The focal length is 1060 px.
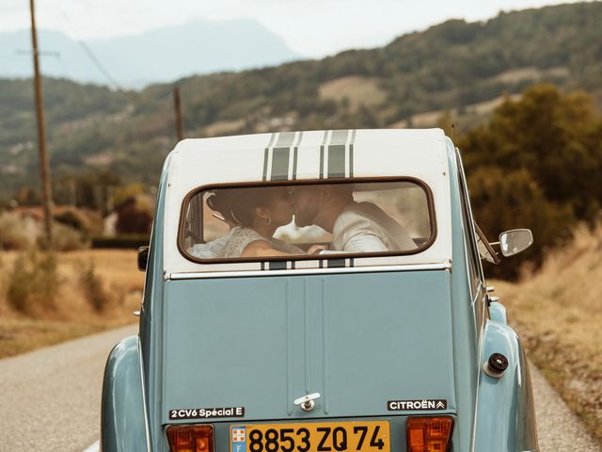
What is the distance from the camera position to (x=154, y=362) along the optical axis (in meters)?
5.05

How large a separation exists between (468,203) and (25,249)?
1510 inches

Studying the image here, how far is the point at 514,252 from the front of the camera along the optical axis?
6711 millimetres

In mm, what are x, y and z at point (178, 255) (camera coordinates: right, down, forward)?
(-619, 149, 5363)

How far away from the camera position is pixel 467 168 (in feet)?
181

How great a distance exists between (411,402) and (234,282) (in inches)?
41.0

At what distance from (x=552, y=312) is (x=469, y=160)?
3826 cm

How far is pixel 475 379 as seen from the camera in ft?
16.5

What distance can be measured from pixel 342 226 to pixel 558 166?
5006cm

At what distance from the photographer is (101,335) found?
1911 centimetres

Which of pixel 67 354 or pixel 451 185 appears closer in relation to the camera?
pixel 451 185

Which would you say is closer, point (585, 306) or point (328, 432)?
point (328, 432)

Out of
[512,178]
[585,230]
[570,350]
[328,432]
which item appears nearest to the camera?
[328,432]

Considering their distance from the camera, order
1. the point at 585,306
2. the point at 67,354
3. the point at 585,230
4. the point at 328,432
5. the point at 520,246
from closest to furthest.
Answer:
the point at 328,432 → the point at 520,246 → the point at 67,354 → the point at 585,306 → the point at 585,230

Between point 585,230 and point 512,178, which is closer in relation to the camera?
point 585,230

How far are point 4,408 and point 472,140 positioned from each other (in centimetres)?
4948

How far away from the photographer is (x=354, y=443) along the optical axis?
4809 millimetres

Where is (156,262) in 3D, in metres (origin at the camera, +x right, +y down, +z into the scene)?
(-0.74, 0.19, 5.44)

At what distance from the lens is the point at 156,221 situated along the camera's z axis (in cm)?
560

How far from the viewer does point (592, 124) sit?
61438mm

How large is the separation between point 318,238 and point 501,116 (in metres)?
54.9

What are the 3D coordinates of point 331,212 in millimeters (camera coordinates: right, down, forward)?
(164, -73, 5723)

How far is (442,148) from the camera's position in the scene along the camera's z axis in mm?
5590
